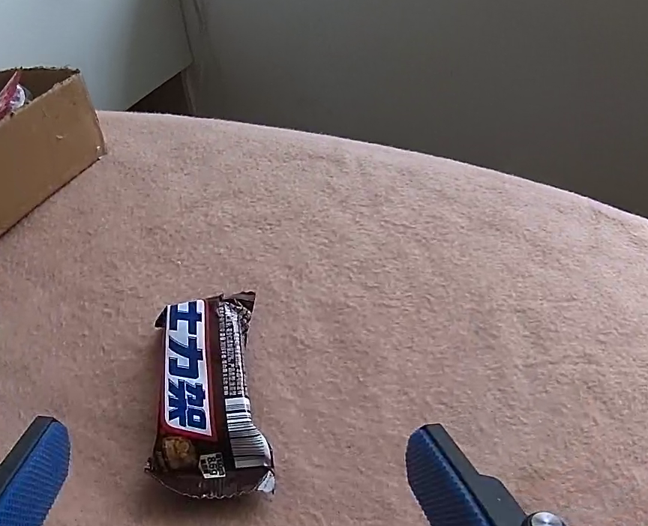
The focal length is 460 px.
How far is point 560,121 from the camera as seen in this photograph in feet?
1.975

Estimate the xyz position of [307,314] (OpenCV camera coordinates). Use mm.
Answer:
(-6, 21, 187)

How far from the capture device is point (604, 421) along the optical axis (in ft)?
0.487

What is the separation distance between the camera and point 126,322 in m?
0.184

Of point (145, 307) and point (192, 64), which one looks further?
point (192, 64)

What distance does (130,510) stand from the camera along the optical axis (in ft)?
0.413

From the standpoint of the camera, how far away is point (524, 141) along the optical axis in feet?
2.121

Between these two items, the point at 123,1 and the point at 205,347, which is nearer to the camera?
the point at 205,347

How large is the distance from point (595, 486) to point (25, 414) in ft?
0.721

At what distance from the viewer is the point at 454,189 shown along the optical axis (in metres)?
0.246

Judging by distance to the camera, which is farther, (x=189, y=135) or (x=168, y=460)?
(x=189, y=135)

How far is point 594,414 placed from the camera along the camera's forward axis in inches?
5.96

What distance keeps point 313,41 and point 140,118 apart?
44.0 cm

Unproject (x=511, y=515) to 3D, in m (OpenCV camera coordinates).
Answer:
(0.038, 0.046, 0.074)

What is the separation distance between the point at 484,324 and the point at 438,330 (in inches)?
0.82

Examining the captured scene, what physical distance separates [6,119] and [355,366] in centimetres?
22.2

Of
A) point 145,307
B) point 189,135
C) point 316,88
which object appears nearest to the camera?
point 145,307

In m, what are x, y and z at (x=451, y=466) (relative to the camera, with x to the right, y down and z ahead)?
(0.029, 0.043, 0.090)

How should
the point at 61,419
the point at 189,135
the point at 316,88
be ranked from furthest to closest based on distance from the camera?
the point at 316,88, the point at 189,135, the point at 61,419

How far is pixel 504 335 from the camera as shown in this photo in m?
0.179

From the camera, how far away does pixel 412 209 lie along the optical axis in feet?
0.765

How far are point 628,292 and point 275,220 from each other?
183 mm

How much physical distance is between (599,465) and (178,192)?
0.243 m
